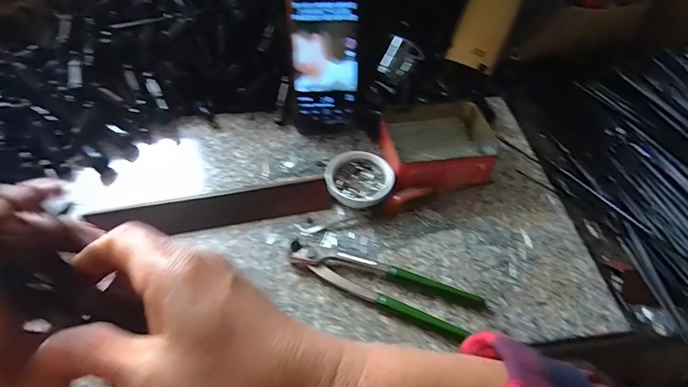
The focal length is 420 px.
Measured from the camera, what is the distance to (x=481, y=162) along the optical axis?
491 mm

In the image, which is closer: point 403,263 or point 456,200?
point 403,263

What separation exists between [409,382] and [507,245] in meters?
0.328

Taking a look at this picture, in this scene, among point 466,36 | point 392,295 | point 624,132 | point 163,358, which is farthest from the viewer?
point 466,36

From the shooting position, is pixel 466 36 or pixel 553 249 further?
pixel 466 36

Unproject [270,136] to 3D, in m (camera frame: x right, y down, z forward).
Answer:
(-0.098, -0.076, 0.569)

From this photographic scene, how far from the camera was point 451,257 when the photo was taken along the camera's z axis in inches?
17.75

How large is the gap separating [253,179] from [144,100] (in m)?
0.187

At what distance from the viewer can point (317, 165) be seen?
535 millimetres

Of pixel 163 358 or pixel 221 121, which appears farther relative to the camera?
pixel 221 121

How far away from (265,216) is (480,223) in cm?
24.3

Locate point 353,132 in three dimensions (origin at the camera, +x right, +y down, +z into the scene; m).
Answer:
(0.012, -0.082, 0.568)

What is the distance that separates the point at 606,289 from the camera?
17.01 inches

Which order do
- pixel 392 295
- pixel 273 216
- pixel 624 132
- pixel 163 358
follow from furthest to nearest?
pixel 624 132, pixel 273 216, pixel 392 295, pixel 163 358

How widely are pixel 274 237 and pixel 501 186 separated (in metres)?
0.280

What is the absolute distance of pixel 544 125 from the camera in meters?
0.620

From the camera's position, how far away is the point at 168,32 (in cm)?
56.3

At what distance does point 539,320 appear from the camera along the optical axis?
408 millimetres

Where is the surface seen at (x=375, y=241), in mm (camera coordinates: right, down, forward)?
(34, 52, 459)

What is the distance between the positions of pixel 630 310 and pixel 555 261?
0.282ft

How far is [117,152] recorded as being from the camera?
1.771 ft

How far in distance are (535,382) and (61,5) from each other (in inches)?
29.66

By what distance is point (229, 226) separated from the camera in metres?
0.470
